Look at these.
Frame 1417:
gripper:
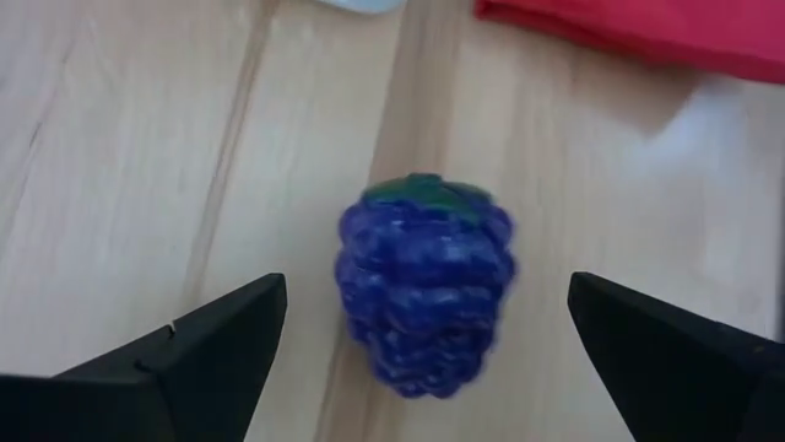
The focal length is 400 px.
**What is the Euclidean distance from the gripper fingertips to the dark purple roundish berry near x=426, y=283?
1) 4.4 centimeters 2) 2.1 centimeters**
2

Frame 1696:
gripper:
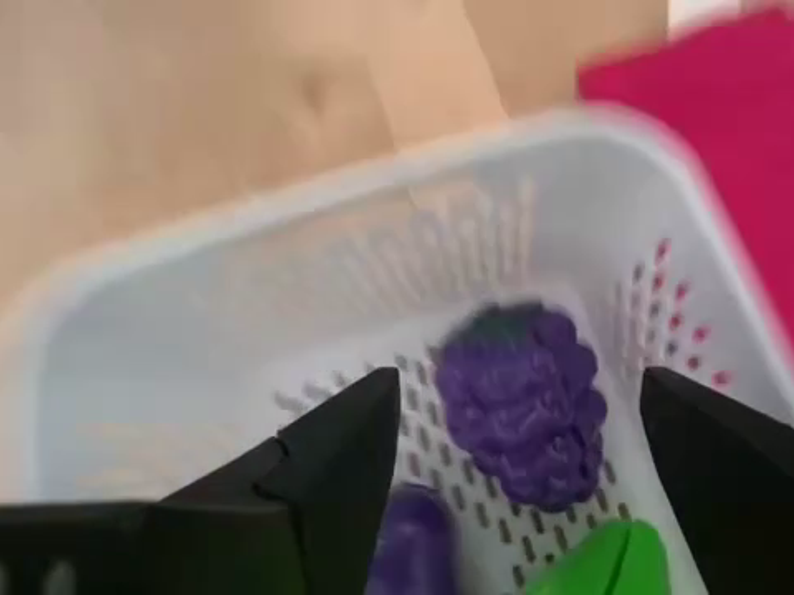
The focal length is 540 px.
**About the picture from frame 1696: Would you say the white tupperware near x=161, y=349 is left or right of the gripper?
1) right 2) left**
2

